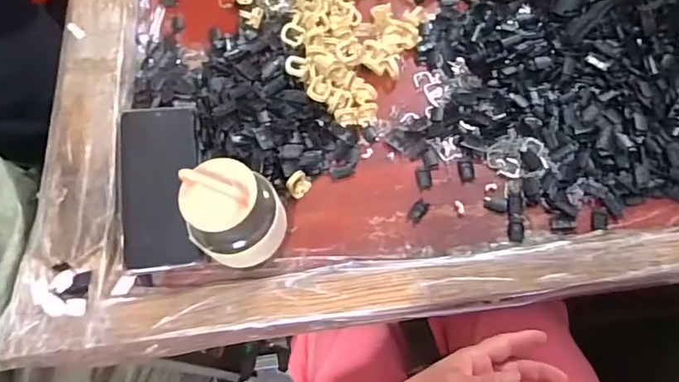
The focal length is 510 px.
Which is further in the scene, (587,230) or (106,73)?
(106,73)

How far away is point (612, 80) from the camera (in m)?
0.490

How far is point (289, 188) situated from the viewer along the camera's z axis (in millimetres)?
496

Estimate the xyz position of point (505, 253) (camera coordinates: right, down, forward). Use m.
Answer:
(0.151, 0.057, 0.459)

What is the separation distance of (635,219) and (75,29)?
0.610m

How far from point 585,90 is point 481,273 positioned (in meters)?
0.214

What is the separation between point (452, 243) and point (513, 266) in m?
0.059

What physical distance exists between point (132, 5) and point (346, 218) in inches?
13.72

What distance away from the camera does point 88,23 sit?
568 millimetres

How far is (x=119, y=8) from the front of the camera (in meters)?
0.574

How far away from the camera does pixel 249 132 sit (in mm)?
507

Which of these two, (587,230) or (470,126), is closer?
(587,230)

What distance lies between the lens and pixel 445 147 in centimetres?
51.3

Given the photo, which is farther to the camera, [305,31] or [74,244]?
[305,31]

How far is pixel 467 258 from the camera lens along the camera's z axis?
1.519ft

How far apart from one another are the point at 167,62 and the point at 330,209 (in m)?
0.254

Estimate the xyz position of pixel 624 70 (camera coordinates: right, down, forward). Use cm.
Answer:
(28.1, -11.9, 49.1)

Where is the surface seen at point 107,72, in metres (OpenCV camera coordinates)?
(-0.242, -0.124, 0.543)

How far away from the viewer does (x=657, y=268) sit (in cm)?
44.0

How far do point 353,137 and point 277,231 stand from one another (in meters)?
0.135

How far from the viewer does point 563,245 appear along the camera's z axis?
0.450 meters
